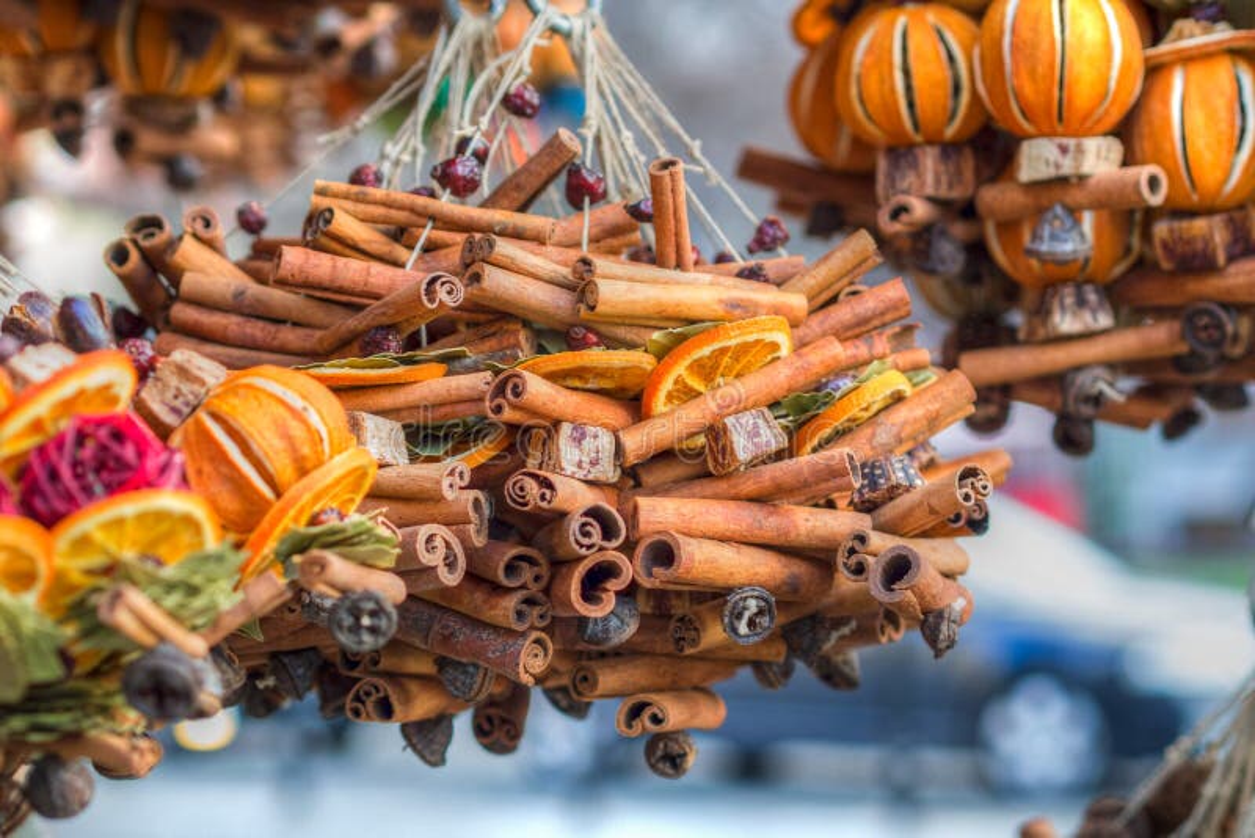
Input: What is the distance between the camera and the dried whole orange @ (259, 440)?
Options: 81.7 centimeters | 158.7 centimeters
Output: 81.7 centimeters
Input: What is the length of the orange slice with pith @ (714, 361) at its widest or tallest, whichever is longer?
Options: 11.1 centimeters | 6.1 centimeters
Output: 6.1 centimeters
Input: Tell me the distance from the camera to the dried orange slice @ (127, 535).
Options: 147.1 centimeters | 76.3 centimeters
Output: 76.3 centimeters
